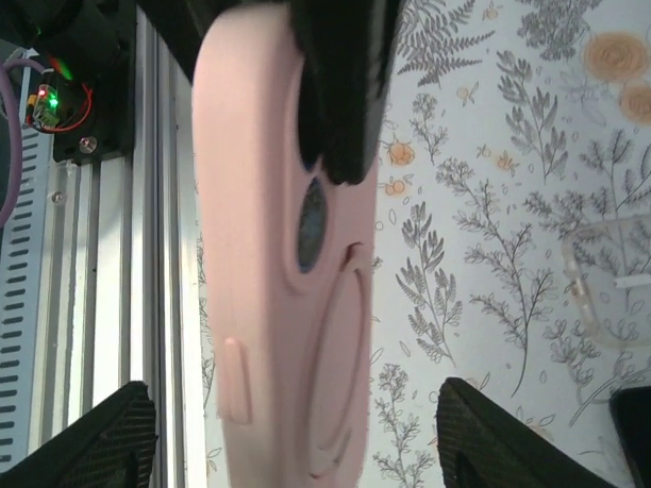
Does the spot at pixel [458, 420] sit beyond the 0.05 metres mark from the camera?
yes
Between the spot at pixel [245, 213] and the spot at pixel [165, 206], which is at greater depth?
spot at pixel [165, 206]
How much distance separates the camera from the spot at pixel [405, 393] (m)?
0.287
